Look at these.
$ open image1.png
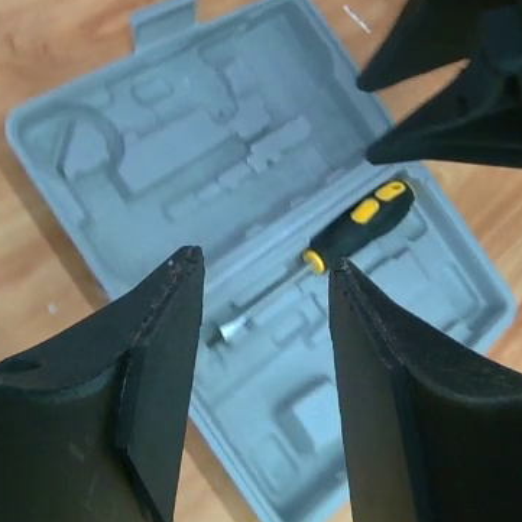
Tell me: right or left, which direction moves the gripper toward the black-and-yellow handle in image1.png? right
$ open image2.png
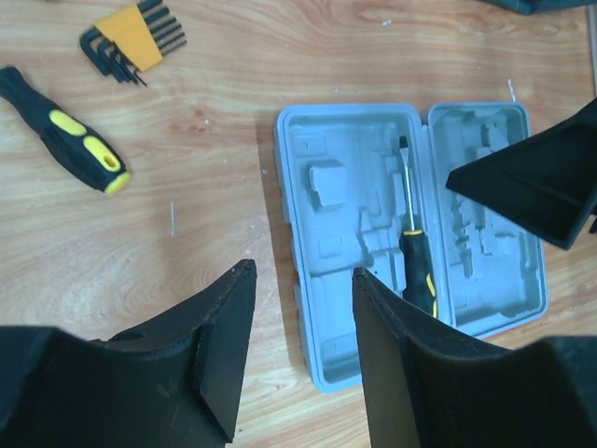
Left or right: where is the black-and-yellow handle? left
